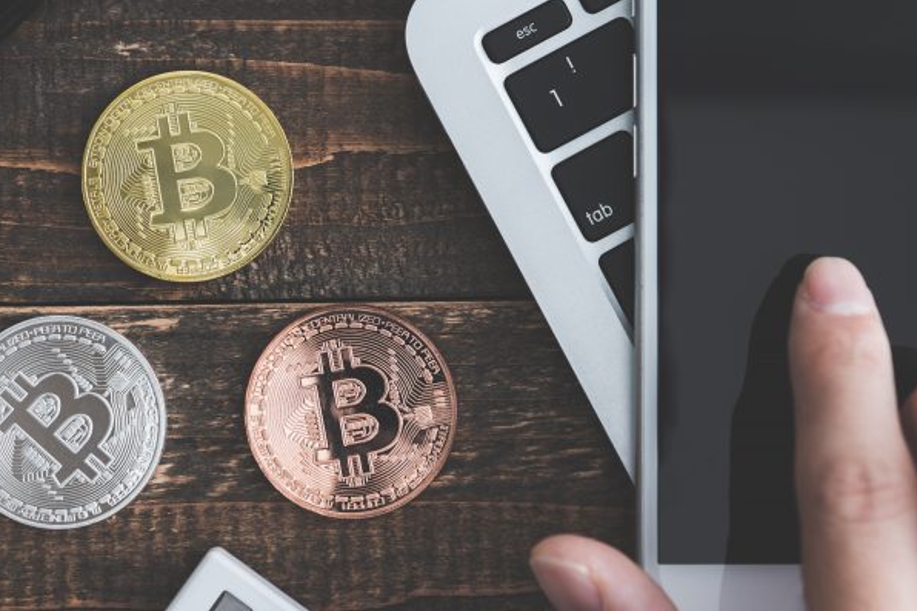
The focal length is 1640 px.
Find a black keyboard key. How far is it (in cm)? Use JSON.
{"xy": [576, 86], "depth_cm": 29.9}
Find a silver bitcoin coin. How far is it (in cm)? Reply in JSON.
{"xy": [59, 422], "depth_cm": 31.8}
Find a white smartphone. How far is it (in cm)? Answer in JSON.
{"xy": [788, 176], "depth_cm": 30.0}
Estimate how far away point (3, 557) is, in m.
0.315
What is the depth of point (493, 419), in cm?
31.8
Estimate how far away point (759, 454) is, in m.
0.295
